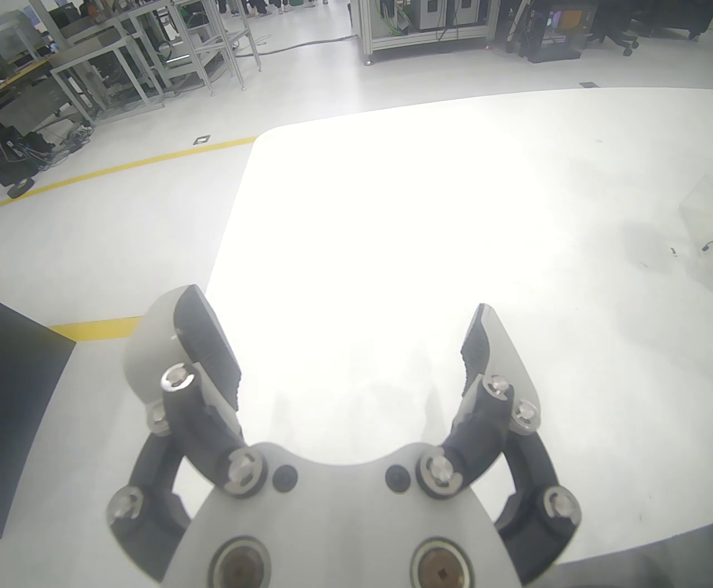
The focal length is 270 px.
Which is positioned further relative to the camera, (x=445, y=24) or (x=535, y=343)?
(x=445, y=24)

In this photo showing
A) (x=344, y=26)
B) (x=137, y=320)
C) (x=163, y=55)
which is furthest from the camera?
(x=344, y=26)

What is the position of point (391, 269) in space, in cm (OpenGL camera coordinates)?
(4.6, 2.7, -27.4)

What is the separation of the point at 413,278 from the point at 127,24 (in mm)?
4596

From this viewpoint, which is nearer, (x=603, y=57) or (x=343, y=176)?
(x=343, y=176)

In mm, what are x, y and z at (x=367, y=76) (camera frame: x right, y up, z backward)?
(198, 2047, -2400)

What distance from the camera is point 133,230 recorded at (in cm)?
162.4

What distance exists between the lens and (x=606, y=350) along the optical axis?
0.198 meters

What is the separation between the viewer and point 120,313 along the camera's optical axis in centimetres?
124.4

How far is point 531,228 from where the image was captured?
279 mm

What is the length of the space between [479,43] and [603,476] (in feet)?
12.504

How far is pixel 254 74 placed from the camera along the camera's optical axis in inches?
114.86

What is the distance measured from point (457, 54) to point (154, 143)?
3.009 metres

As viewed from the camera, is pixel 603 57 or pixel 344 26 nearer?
pixel 603 57

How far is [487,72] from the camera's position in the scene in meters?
2.148

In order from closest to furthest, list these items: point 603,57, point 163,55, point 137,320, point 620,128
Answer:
point 620,128 → point 137,320 → point 603,57 → point 163,55

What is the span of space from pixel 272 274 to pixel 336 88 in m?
2.768

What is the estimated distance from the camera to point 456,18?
227.6 cm

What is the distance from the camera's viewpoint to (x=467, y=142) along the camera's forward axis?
38.3cm

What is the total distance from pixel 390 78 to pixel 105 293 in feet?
9.001

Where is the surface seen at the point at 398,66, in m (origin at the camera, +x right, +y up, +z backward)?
(0.496, 2.201, -2.450)

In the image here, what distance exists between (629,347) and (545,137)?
32.8 centimetres

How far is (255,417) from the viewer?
209 mm
